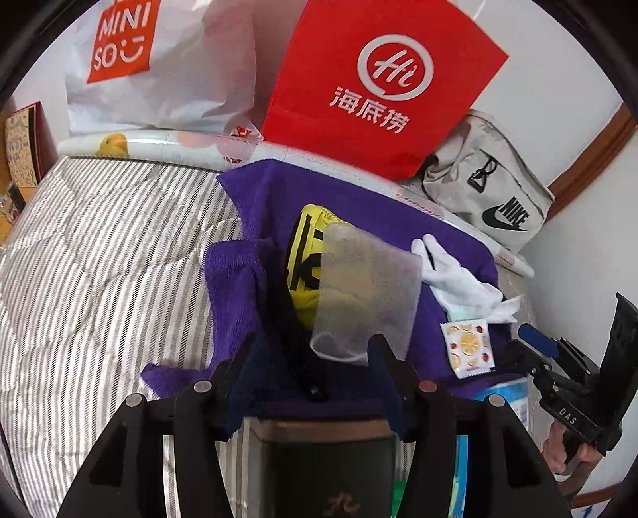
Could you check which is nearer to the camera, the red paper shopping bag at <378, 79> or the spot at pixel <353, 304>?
spot at pixel <353, 304>
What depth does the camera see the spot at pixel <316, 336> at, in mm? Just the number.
155
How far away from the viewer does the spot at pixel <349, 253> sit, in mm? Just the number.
186
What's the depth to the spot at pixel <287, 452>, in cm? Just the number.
9.2
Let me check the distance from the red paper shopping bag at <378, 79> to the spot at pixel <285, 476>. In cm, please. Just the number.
33.6
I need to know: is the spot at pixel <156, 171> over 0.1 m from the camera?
Yes
